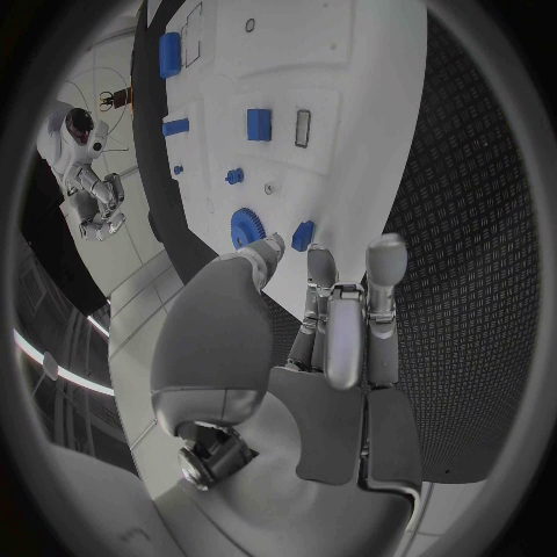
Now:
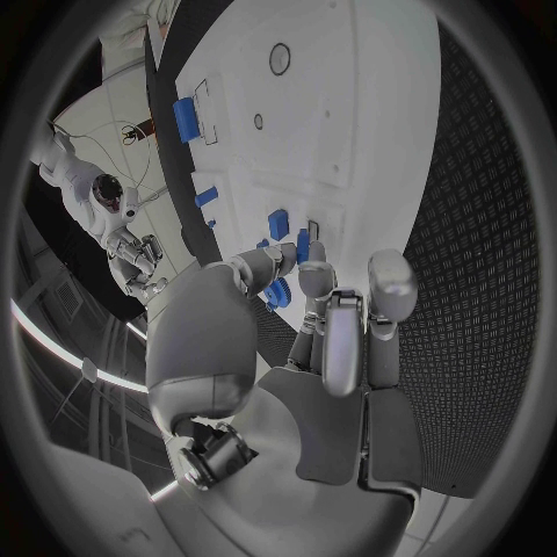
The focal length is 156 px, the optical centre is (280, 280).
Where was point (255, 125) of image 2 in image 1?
[246, 30]
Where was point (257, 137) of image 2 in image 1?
[245, 41]
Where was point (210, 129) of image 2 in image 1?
[194, 46]
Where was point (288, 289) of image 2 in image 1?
[263, 229]
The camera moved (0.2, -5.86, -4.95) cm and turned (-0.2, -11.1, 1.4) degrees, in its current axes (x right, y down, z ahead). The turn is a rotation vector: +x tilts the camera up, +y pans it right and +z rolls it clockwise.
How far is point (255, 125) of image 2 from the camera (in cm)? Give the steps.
Match in image 1: (246, 30)
Lens distortion: too large to triangulate
Estimated depth ~ 11.9 cm
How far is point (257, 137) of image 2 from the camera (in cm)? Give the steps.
Match in image 1: (245, 41)
Lens distortion: too large to triangulate
Estimated depth ~ 12.5 cm
